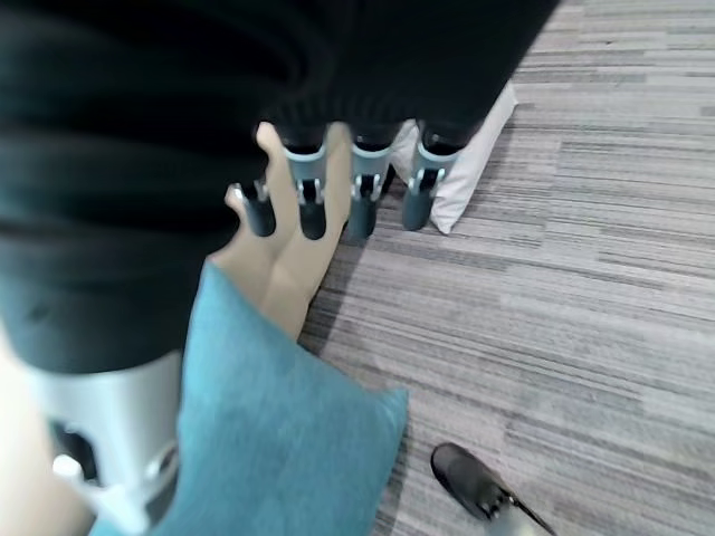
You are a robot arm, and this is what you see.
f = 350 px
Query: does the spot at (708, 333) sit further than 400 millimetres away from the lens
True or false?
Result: true
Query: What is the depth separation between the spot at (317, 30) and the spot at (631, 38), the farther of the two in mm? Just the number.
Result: 887
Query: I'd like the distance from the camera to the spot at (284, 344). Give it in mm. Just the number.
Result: 435
